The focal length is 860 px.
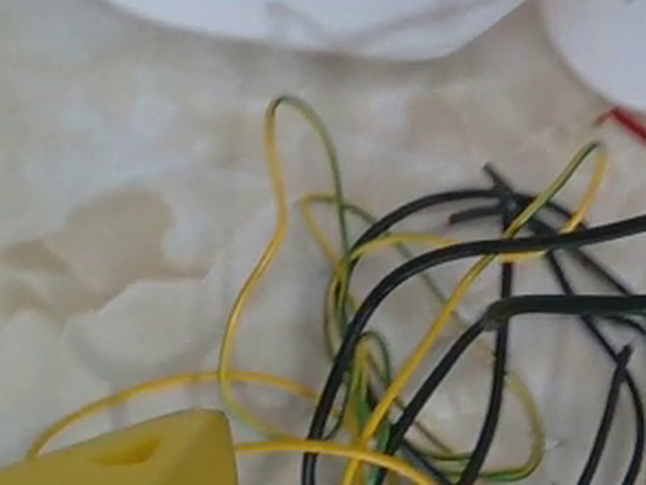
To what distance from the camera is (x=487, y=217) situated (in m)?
0.26

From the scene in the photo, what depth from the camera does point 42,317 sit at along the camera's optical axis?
0.671 ft

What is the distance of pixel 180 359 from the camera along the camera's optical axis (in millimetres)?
213

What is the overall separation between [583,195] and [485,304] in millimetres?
58

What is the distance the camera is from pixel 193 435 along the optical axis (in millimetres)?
88

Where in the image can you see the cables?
(494, 315)

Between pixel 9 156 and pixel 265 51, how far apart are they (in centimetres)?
7.6

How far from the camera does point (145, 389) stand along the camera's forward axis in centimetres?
20.8

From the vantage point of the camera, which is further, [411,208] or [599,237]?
[411,208]

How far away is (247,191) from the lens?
23.3 centimetres

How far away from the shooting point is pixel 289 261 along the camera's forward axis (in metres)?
0.23

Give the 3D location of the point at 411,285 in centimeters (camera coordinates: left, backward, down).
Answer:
(-2.5, -24.2, 1.2)

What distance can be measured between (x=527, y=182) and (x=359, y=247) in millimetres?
68

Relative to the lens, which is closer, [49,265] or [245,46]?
[49,265]

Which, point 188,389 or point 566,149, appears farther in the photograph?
point 566,149

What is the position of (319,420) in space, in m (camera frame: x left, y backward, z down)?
(0.000, -0.212, 0.042)

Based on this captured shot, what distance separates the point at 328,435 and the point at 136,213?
2.83 inches

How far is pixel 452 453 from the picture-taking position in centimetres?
23.0
